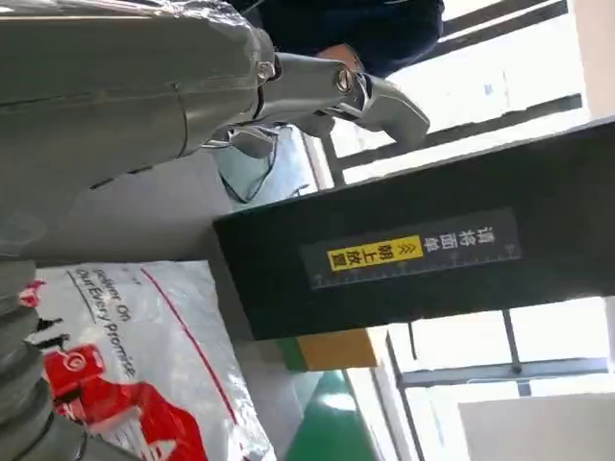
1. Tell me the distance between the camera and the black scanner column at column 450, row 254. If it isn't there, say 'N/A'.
Its depth is about 15.1 in.
